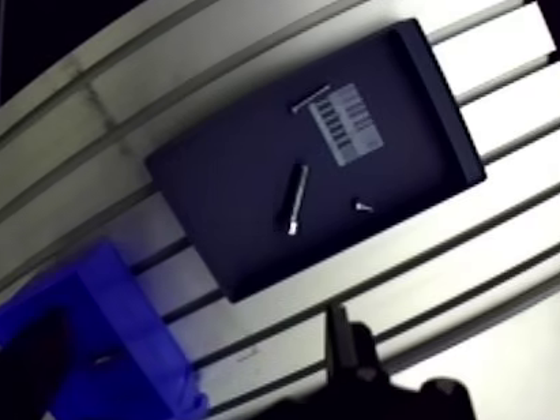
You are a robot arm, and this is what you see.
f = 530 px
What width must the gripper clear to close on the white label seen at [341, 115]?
3.6 cm

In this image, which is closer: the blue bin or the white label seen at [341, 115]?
the white label

